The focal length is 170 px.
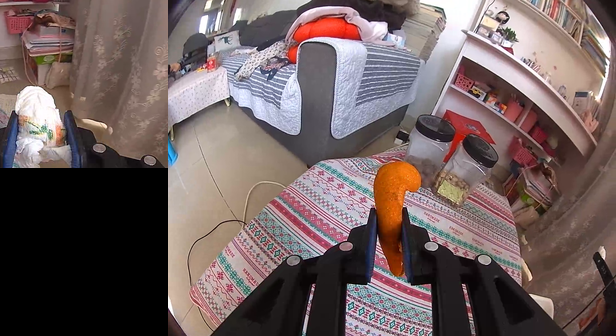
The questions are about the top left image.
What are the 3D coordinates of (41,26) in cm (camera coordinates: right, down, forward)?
(-20.4, -28.7, 78.8)

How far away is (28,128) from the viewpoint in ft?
0.345

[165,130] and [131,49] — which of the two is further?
[131,49]

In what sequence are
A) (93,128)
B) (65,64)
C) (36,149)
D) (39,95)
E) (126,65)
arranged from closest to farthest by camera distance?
(36,149)
(39,95)
(126,65)
(93,128)
(65,64)

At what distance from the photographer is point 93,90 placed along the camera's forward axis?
688 millimetres

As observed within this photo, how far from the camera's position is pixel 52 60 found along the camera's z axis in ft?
2.847

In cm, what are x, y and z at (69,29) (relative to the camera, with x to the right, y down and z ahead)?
(-6.9, -28.1, 85.2)

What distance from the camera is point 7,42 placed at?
1097 mm

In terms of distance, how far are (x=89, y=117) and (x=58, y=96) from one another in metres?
0.233

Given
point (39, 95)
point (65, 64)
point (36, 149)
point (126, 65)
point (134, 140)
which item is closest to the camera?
point (36, 149)

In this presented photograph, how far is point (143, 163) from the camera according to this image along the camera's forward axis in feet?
0.242

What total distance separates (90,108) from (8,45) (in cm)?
78.3

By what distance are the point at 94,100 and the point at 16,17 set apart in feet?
2.143

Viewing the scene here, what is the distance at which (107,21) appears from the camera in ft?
1.805

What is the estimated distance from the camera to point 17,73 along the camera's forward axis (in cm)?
101.9

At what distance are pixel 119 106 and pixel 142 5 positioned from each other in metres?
0.327

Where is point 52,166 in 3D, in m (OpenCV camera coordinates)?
(-0.102, 0.309, 0.571)

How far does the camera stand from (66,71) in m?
0.891

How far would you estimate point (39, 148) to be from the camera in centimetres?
10.1

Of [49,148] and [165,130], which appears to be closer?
[49,148]

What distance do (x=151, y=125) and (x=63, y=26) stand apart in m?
0.621

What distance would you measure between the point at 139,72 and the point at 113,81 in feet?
0.723

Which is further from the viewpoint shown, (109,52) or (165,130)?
(109,52)
